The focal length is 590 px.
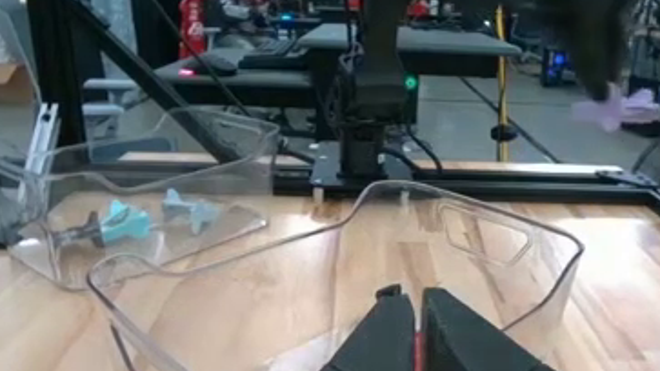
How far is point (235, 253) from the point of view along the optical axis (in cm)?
58.5

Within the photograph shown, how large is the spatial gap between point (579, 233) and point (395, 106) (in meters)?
0.253

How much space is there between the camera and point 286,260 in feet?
1.857

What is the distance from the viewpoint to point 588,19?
0.355 m

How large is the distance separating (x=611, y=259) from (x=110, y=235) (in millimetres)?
494

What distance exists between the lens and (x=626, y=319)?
0.464 m

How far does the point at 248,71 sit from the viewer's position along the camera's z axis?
1318 mm

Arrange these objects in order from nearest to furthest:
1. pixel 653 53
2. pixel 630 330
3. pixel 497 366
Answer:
pixel 497 366, pixel 630 330, pixel 653 53

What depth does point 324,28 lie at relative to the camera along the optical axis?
1.369 metres

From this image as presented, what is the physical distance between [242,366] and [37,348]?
14.9 centimetres

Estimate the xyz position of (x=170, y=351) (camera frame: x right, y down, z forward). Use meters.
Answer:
(-0.114, 0.119, 0.422)

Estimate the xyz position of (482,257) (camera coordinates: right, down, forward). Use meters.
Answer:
(0.152, 0.072, 0.575)

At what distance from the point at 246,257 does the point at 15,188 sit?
227 mm

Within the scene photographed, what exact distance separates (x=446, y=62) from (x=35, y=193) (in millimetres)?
861

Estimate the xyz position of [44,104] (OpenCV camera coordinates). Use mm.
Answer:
(-334, -94, 713)

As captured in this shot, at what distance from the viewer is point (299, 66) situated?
1.324 metres

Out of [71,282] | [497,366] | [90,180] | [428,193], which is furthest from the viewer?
[428,193]

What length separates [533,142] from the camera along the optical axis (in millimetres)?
4304

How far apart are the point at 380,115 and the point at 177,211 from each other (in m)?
0.261

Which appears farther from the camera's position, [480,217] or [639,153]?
[639,153]

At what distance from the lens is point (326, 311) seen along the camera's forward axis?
47.6cm

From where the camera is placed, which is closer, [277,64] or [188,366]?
[188,366]

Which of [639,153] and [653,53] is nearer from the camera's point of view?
[639,153]
